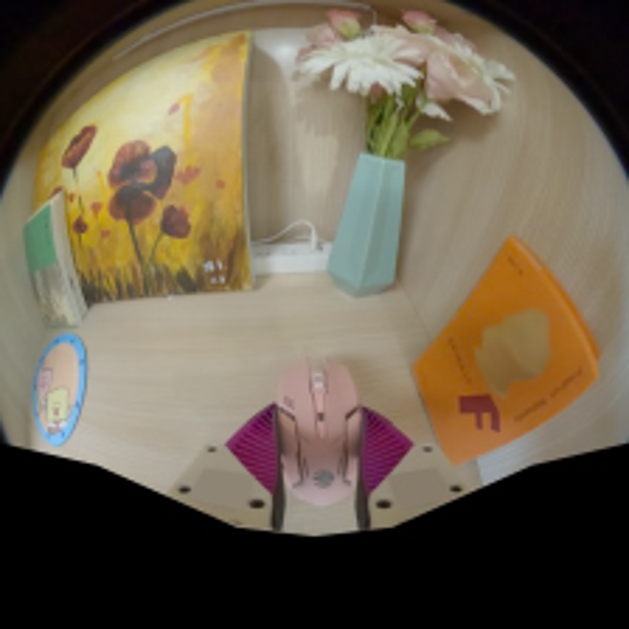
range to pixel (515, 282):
134 millimetres
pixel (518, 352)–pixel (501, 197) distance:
141 millimetres
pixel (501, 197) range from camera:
158 millimetres
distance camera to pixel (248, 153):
296 millimetres
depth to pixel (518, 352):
131 millimetres
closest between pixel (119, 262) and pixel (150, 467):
Pixel (150, 467)
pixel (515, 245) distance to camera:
132 millimetres
